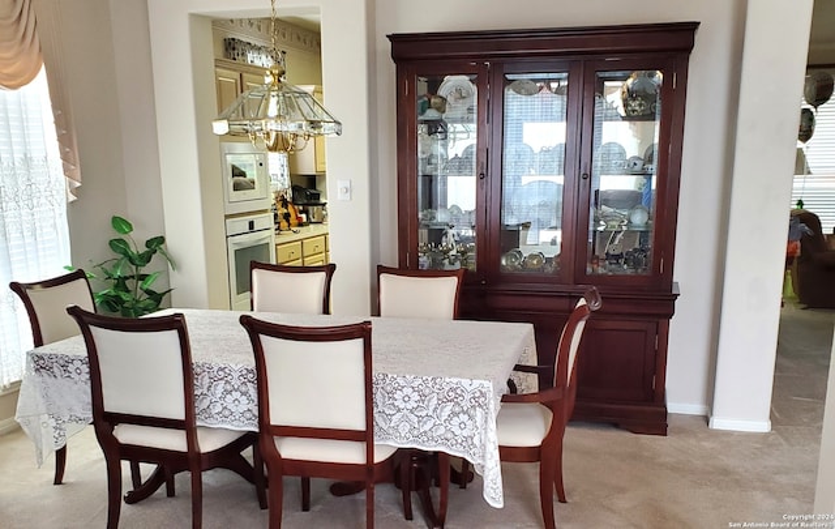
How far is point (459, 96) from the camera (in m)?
3.467
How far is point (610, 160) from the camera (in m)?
3.338
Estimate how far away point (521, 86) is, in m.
3.363
